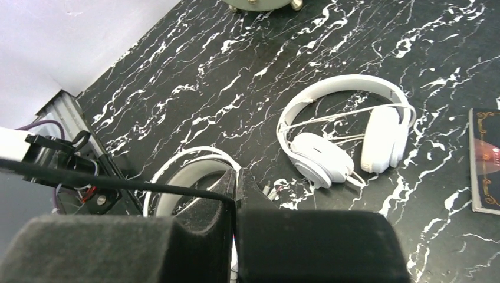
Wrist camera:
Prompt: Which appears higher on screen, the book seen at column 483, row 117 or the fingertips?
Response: the book seen at column 483, row 117

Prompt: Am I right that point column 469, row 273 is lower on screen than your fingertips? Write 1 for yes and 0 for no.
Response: 1

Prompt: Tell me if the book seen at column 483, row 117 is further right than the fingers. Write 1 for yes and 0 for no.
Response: 1

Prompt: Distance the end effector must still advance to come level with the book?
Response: ~6.5 inches

